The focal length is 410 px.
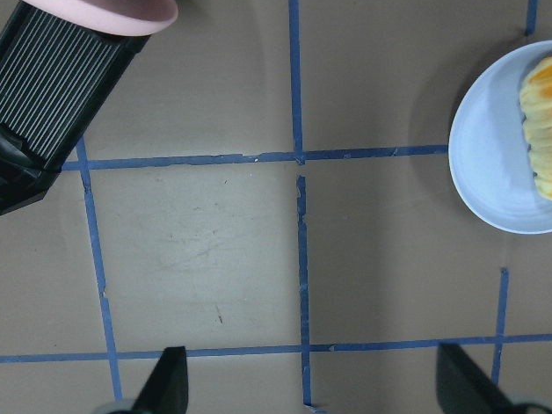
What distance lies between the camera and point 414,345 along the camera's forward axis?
0.505 meters

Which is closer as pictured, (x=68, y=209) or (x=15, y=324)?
(x=68, y=209)

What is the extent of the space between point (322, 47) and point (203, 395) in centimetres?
44.0

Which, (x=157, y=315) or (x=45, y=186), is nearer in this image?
(x=45, y=186)

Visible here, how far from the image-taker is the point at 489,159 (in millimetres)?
447

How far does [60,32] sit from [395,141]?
1.167 ft

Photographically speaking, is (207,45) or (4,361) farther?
(4,361)

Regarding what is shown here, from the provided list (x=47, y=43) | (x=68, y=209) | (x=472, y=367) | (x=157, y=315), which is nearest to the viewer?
(x=472, y=367)

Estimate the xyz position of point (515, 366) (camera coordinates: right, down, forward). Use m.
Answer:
(0.304, 0.203, 0.514)

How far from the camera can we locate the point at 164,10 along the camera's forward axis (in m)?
0.344

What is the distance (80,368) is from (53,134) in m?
0.295

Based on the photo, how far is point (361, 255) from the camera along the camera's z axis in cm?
47.8

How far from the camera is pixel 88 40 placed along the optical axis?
392 millimetres

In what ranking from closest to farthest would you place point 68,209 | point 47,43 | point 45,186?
point 47,43 → point 45,186 → point 68,209

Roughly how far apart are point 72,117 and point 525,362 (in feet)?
1.977

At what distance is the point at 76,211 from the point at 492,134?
0.470 meters

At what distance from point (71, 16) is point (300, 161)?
0.254 m

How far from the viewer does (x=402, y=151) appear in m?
0.450

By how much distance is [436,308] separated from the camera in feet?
1.620

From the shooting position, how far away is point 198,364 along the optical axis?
1.674 ft

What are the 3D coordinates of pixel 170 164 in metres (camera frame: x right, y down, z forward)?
(-0.117, -0.047, 0.452)

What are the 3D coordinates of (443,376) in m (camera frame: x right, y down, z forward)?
(0.057, 0.058, 0.139)

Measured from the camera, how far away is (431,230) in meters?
0.471
